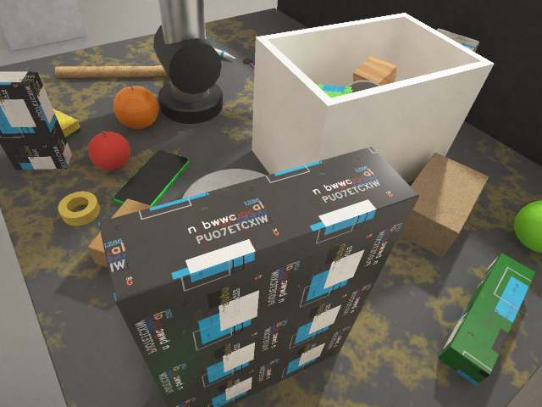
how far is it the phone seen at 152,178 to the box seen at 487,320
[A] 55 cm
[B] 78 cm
A
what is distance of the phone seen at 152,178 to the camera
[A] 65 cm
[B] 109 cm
A
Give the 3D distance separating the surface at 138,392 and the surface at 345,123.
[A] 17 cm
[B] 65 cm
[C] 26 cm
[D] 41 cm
D
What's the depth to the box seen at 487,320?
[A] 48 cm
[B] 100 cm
A
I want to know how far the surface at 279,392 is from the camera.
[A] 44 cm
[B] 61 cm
A
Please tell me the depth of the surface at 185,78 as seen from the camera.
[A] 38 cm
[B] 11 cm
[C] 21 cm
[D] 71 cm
D
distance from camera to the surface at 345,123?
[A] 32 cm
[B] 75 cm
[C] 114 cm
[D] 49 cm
D
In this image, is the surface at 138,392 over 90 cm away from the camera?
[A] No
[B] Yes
A
